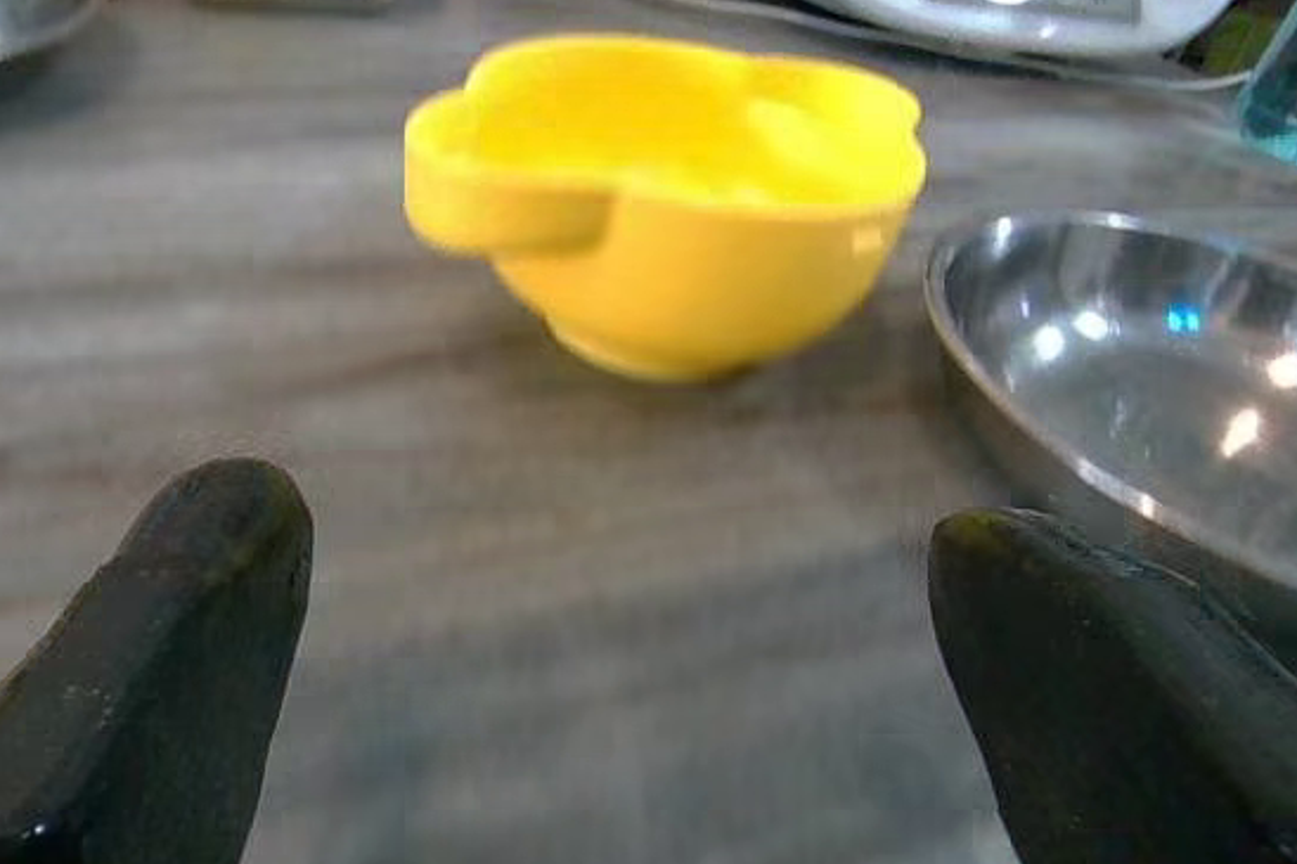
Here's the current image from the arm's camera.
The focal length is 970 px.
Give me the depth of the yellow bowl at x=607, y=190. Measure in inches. Around 7.1 inches
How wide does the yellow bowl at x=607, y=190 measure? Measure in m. Around 0.099 metres
